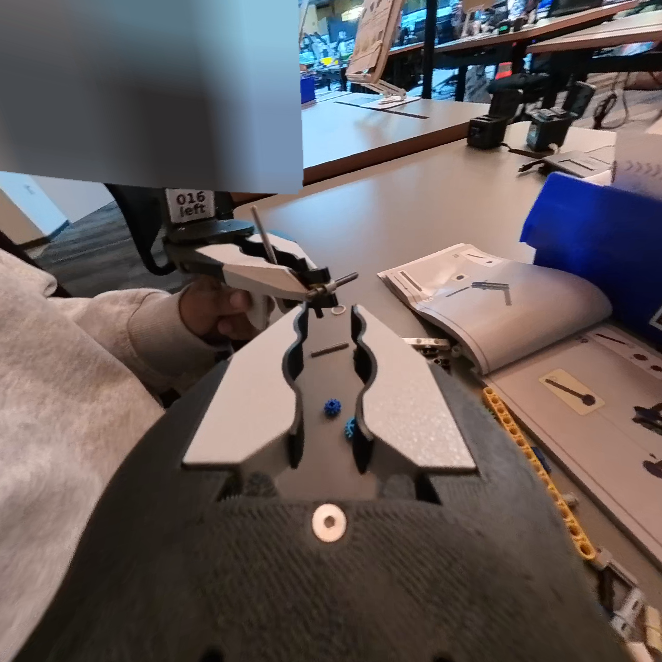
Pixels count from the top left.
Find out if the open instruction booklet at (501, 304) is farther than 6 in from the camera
Yes.
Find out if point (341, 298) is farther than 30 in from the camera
No.
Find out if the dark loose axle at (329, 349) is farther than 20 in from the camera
No.
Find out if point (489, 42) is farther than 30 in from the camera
Yes.
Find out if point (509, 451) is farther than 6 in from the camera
No.
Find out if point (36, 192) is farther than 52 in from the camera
Yes.
